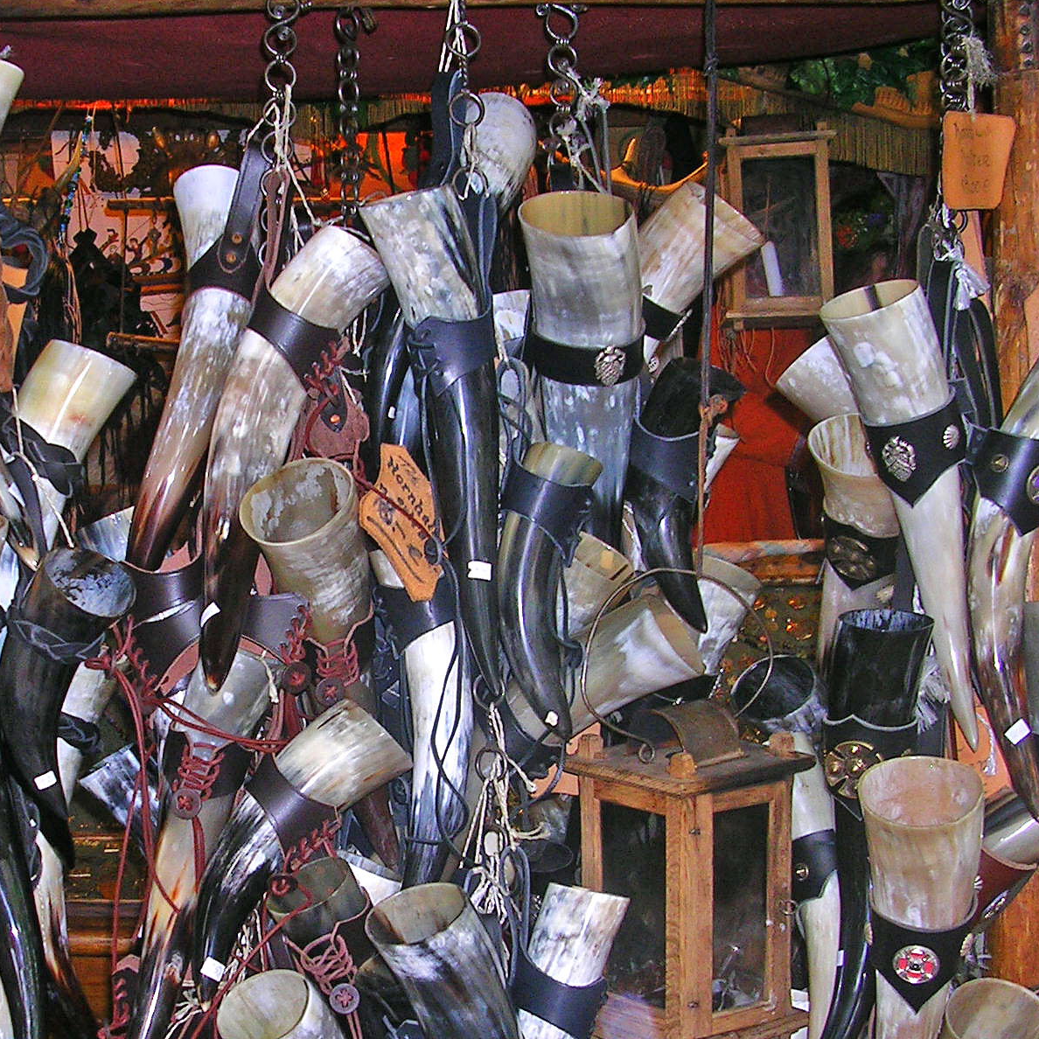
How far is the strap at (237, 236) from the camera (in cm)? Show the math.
Edge pixels: (253, 138), (234, 293)
Physical span ≈ 14.0 cm
Span in the image = √((253 − 234)² + (293 − 138)²) = 156 px
Focal length ≈ 1960 px
Distance = focal length × physical span ÷ span in the image = 1960 × 14.0 ÷ 156 = 175.9 cm
